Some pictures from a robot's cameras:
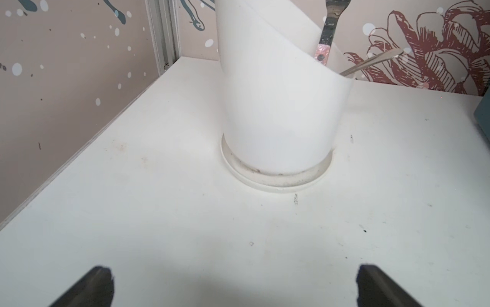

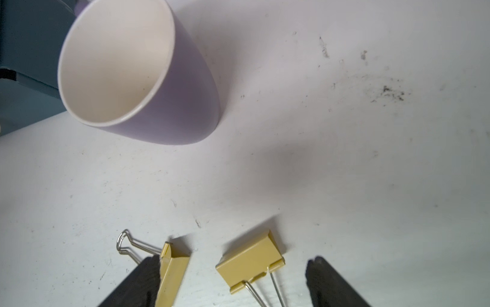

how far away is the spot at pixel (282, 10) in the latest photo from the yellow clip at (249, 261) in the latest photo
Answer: Close to 22.1 centimeters.
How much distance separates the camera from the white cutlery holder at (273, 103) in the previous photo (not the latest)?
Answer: The white cutlery holder at (273, 103) in the previous photo (not the latest) sits about 17.8 centimeters away.
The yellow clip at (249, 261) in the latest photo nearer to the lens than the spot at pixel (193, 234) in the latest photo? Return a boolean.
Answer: true
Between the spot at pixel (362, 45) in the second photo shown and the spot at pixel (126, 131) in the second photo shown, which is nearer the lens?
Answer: The spot at pixel (126, 131) in the second photo shown is closer.
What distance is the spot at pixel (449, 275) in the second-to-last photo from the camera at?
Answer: Estimated at 21.0 centimeters.
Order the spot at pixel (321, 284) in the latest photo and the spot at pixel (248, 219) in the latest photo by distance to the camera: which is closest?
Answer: The spot at pixel (321, 284) in the latest photo is the nearer one.
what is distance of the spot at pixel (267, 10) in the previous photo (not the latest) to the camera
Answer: I'd estimate 23.0 centimeters.
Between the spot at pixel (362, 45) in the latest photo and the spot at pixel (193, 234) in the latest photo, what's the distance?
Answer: Straight line: 22.2 centimeters.
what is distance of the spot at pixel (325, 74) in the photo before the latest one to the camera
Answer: I'd say 16.6 centimeters.
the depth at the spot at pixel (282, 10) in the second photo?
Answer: The camera is 20.3 centimeters from the spot at pixel (282, 10) in the second photo.
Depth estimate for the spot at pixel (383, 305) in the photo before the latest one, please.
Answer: That's 8.5 centimeters.
